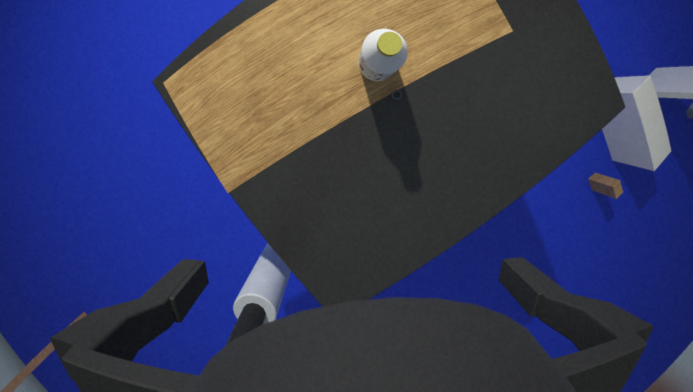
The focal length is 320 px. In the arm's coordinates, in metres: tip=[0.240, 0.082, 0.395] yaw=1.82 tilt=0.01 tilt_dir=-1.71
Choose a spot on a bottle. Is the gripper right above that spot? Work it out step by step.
Bottle: pixel (382, 54)
Going straight down, the gripper lands at: (345, 148)
Offset right in the image: about 0.044 m
Offset up in the image: about 0.134 m
Image right, in the arm's axes = (cos(yaw), sin(yaw)) = (cos(1.82), sin(1.82)) = (-0.247, 0.969)
Image up, in the arm's axes = (-sin(yaw), cos(yaw)) = (-0.969, -0.247)
Move = offset right * image right + offset up * image up = 0.044 * (-0.247, 0.969) + 0.134 * (-0.969, -0.247) = (-0.141, 0.010) m
Goal = tip + move = (0.240, 0.082) + (-0.141, 0.010) = (0.099, 0.092) m
Length of the move = sqrt((-0.141)^2 + 0.010^2) = 0.141 m
Lined up (within 0.02 m)? 0.141 >= 0.02, so no
